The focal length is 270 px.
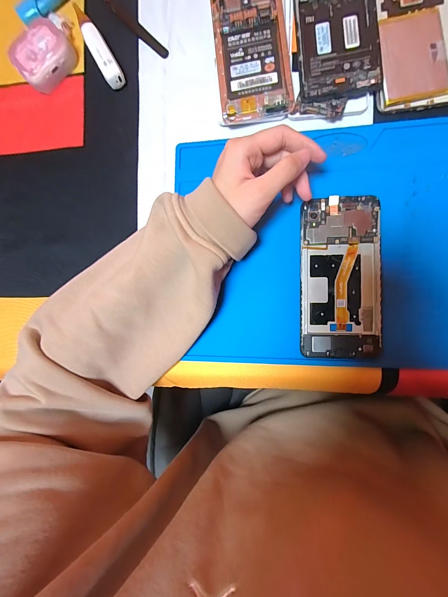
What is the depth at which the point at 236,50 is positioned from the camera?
0.950 ft

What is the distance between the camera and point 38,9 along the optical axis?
353 millimetres

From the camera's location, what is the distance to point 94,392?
0.857 feet

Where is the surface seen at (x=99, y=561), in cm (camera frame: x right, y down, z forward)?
(-7.9, 17.2, 16.9)

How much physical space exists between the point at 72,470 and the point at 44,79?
40.7 centimetres

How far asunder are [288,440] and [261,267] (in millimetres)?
220

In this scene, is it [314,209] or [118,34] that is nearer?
[314,209]

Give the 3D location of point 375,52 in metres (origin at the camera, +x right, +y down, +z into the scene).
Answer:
(0.141, -0.224, 0.261)

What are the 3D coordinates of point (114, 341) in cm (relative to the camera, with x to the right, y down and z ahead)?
(-9.9, 4.2, 25.5)

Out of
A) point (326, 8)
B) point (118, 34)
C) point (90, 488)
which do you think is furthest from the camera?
point (118, 34)

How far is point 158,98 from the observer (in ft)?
1.055

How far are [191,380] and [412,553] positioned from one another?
0.232 m

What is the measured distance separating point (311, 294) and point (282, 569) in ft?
0.698

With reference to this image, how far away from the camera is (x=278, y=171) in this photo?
21.4cm

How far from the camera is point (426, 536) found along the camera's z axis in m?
0.202

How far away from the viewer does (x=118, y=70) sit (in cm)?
31.8

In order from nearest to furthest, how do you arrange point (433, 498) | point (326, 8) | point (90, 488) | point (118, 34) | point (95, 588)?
point (95, 588) < point (90, 488) < point (433, 498) < point (326, 8) < point (118, 34)

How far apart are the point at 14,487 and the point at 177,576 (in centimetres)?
12.8

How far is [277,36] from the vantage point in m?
0.286

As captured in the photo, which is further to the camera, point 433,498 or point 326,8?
point 326,8

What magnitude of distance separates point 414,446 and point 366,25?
1.476ft

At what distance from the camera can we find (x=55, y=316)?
0.263 metres

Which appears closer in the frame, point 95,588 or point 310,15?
point 95,588
